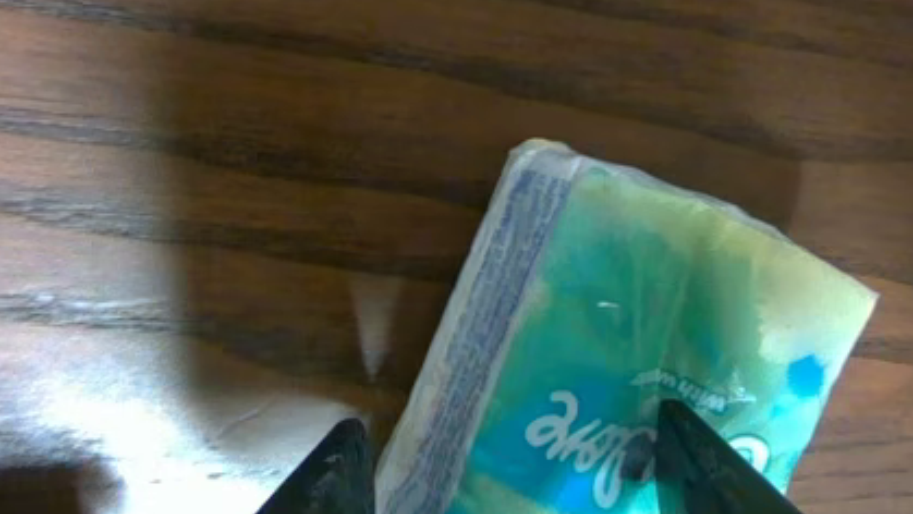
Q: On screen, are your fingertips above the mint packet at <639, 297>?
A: no
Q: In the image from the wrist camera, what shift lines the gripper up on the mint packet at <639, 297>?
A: 1.7 cm to the right; 2.8 cm up
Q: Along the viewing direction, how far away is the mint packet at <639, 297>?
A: 8.3 cm
